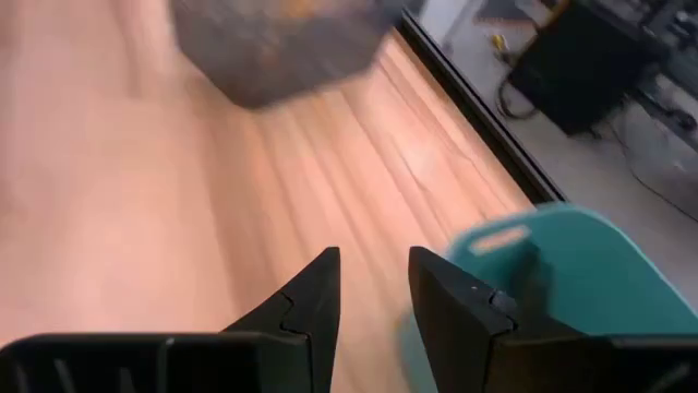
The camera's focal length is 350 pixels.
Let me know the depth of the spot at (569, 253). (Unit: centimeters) 22.8 cm.
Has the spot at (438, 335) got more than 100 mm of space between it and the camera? No.
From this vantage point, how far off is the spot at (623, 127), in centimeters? 225.6 cm.
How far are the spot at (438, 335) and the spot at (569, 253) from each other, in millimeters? 190 mm.
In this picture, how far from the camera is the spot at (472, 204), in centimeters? 30.5 cm.
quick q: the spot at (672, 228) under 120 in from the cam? Yes.
